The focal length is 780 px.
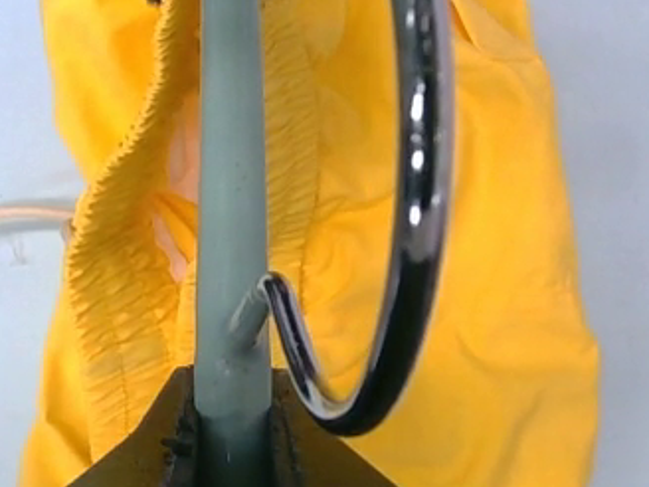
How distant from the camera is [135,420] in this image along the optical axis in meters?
0.277

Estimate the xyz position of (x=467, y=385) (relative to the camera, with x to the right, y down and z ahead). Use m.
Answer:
(0.055, 0.055, 0.304)

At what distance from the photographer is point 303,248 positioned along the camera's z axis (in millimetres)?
293

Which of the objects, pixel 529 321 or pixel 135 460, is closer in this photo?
pixel 135 460

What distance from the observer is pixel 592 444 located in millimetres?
304

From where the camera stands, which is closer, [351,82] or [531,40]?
[351,82]

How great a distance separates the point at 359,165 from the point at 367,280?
4.6 cm

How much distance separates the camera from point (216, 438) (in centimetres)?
11.3

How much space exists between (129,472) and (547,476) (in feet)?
0.802

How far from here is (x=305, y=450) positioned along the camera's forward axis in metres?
0.100

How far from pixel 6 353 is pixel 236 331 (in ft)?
0.802

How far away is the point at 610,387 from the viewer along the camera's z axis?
376mm

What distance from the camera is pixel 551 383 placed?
303mm

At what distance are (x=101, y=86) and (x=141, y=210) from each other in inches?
1.99

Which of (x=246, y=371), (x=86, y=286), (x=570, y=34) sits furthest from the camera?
(x=570, y=34)

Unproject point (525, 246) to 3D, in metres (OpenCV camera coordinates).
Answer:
(0.075, 0.002, 0.303)

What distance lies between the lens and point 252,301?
0.392 feet
